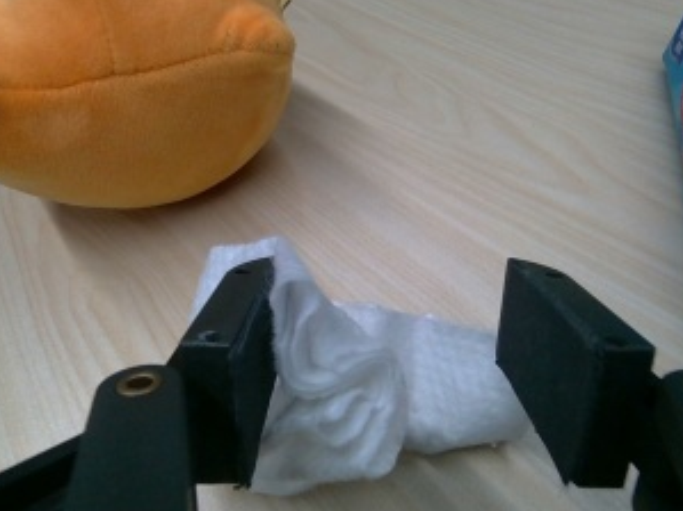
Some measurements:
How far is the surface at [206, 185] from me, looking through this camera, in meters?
It's about 0.194 metres away.
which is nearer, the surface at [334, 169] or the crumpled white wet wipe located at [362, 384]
Pretty sure it's the crumpled white wet wipe located at [362, 384].
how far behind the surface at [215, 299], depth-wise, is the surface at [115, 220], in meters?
0.118 metres.
